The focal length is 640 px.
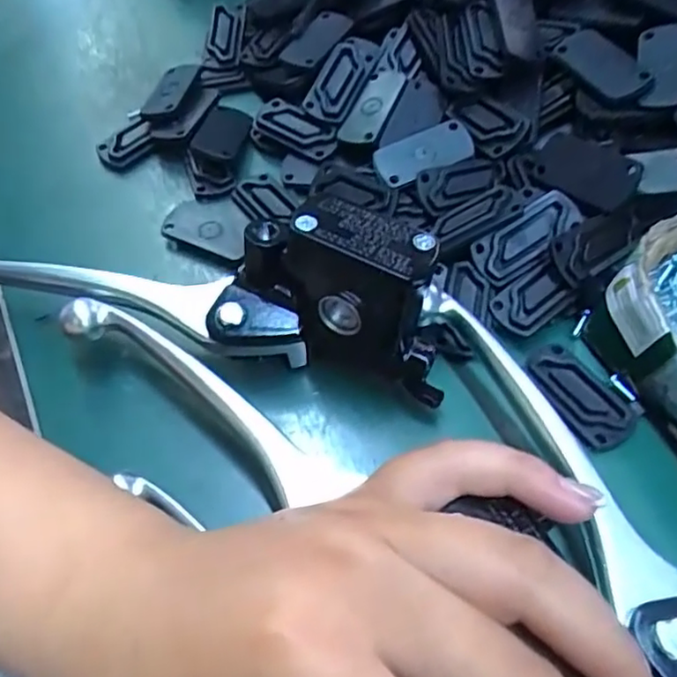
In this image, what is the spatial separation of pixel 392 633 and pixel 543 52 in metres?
0.279

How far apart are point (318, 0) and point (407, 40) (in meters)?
0.062

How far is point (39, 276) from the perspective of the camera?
27.6 centimetres

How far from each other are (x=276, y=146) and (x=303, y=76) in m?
0.039

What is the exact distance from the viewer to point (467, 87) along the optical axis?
1.049 ft

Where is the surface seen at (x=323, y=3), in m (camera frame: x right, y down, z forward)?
(-0.008, -0.190, 0.364)

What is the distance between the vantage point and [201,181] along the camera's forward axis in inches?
13.29

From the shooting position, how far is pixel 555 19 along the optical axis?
32.2 cm

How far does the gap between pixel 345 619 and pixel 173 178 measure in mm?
273

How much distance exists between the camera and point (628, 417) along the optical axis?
0.254m

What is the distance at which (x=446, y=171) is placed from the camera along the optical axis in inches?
12.05

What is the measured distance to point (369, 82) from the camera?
1.115 feet

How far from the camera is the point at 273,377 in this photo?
0.914 ft

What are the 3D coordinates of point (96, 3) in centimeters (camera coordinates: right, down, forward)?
(-16.7, -23.2, 44.4)

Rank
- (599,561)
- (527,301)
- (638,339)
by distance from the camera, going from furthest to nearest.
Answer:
(527,301), (638,339), (599,561)

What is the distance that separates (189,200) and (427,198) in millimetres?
122

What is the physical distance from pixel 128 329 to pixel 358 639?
17.7 centimetres

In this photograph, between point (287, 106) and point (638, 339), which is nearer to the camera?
point (638, 339)

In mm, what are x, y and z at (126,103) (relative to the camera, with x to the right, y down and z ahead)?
(-124, -137, 374)

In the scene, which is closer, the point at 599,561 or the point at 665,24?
the point at 599,561

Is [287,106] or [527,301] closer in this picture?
[527,301]

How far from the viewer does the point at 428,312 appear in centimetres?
25.8

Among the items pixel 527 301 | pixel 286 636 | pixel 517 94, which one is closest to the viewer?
pixel 286 636
